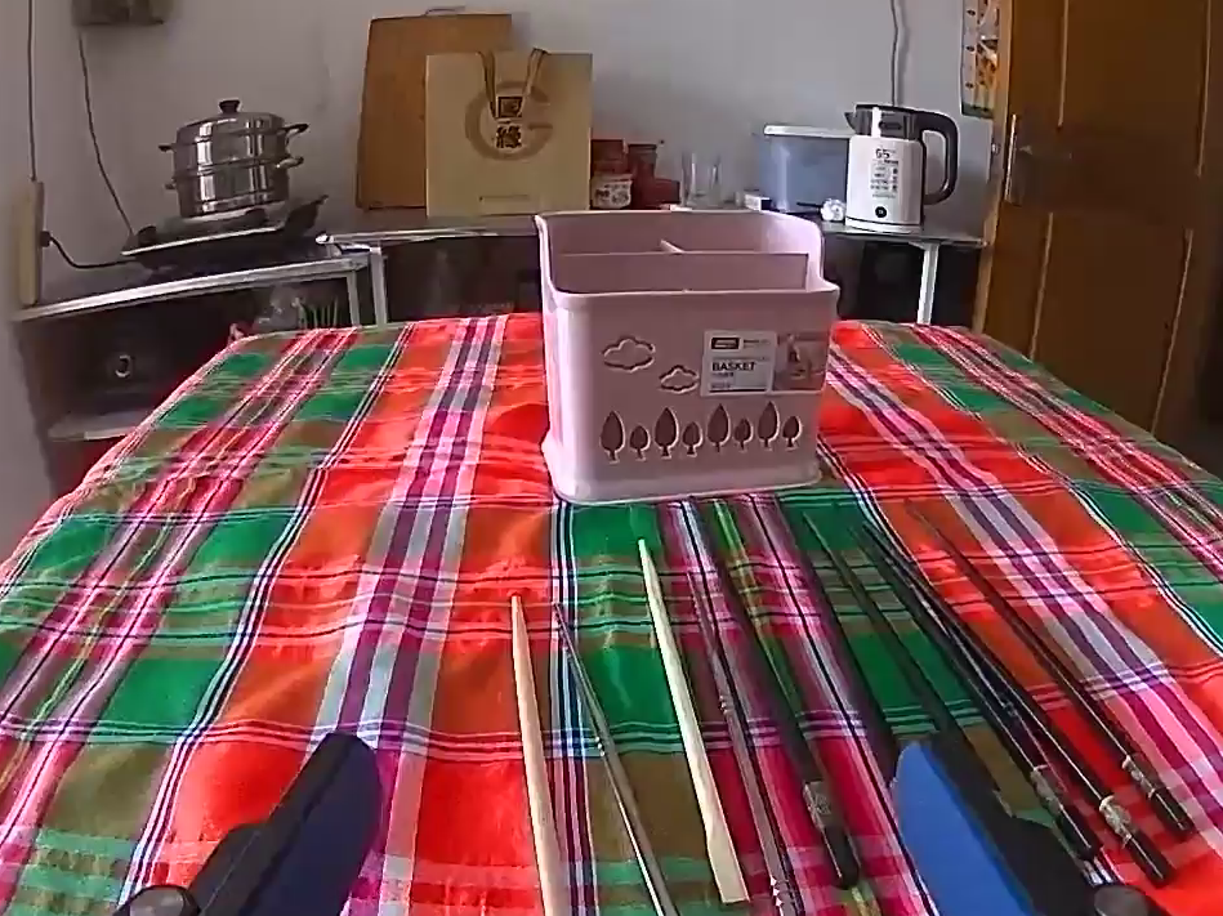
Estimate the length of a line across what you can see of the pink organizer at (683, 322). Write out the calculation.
Real size ≈ 14.5 cm
Edges: (546, 358), (827, 350)
Size in the image = sqrt((827 - 546)^2 + (358 - 350)^2) = 281 px
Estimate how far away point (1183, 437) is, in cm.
177.0
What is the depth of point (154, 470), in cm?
42.9
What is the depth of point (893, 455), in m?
0.464
